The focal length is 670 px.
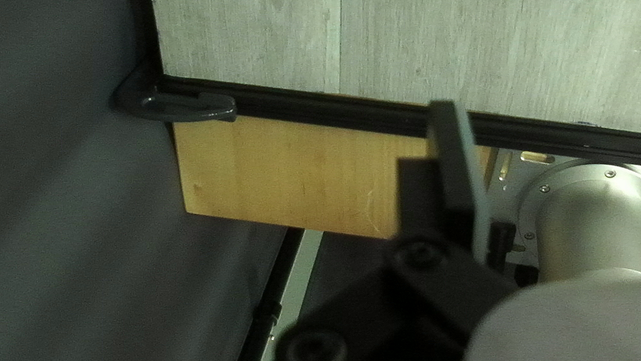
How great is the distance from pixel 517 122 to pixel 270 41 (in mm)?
216

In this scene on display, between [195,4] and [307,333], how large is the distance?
487mm

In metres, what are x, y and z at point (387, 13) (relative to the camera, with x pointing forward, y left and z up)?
(0.515, -0.052, 0.131)

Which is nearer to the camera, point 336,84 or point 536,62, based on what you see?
point 536,62

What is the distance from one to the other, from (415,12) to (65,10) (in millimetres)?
263

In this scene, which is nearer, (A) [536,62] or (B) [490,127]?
(A) [536,62]

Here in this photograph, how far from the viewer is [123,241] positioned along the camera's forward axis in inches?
23.46

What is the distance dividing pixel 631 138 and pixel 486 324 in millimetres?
516

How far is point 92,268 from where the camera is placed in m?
0.554

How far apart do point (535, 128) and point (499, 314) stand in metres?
0.492

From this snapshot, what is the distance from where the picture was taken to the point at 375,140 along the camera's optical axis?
58.9 centimetres

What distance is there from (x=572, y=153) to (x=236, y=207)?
0.323 m

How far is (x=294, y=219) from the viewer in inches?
26.31

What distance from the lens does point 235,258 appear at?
79.9cm

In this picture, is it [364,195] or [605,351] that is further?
[364,195]

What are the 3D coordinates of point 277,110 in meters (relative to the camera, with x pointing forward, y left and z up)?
(0.579, 0.036, 0.061)

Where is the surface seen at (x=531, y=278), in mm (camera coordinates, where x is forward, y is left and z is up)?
(643, -205, -95)

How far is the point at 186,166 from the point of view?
0.658m

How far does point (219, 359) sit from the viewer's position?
2.492ft

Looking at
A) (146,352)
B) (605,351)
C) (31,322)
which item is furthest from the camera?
(146,352)

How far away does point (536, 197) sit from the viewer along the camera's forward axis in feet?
1.906

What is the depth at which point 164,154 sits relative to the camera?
0.647 meters

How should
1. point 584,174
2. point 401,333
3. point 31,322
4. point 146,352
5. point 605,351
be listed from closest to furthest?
point 605,351
point 401,333
point 31,322
point 584,174
point 146,352
